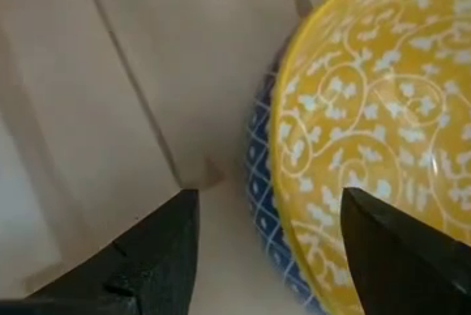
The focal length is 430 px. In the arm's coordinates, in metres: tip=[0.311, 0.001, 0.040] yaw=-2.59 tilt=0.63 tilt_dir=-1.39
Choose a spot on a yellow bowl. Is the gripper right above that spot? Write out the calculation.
Yellow bowl: pixel (427, 115)
Where the gripper would land: (233, 221)
Gap right in the picture ≈ 0.084 m
Gap up in the picture ≈ 0.046 m
Picture right, in the arm's axes = (cos(yaw), sin(yaw)) = (cos(-2.59), sin(-2.59)) = (-0.852, -0.524)
Picture up, in the arm's axes = (-sin(yaw), cos(yaw)) = (0.524, -0.852)
Move = gap right × picture right + gap up × picture up = 0.084 × (-0.852, -0.524) + 0.046 × (0.524, -0.852) = (-0.047, -0.083) m
Target = tip + move = (0.311, 0.001) + (-0.047, -0.083) = (0.264, -0.082) m
Distance to move = √((-0.047)² + (-0.083)²) = 0.095 m
Lined up (within 0.02 m)? 0.095 ≥ 0.02, so no
